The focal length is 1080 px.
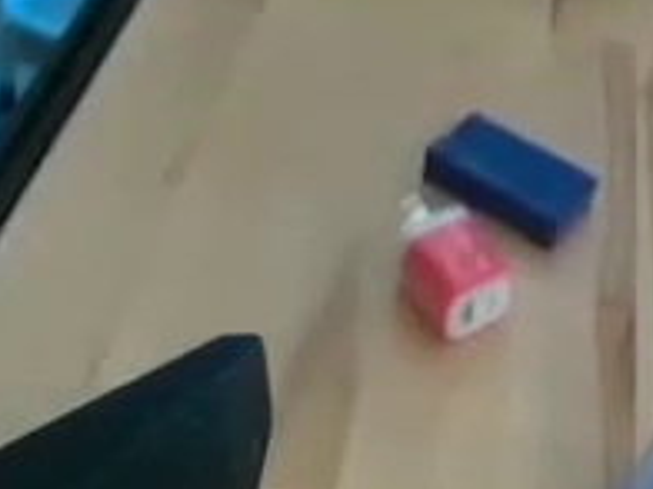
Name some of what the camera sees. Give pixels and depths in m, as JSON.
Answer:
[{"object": "red block", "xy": [458, 281], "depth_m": 0.366}]

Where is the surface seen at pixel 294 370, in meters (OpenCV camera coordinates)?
(-0.009, 0.042, 0.372)

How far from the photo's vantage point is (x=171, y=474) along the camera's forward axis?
0.088 m

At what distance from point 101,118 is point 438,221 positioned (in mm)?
152

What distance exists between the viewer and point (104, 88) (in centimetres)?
46.6

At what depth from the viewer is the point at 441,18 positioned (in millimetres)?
513

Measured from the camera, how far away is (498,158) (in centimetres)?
42.2

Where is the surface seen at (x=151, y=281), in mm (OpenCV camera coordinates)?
(-58, 12, 397)

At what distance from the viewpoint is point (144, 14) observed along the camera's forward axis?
499 millimetres

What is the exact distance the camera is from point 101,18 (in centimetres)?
49.6

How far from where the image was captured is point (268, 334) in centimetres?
38.3

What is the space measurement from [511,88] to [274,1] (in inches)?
4.70

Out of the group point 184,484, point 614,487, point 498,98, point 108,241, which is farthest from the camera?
point 498,98

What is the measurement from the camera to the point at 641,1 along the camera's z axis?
20.96 inches

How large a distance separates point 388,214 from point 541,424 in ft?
0.350

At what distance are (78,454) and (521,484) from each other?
0.282 metres

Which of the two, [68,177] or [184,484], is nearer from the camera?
[184,484]

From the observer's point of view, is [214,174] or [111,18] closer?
[214,174]
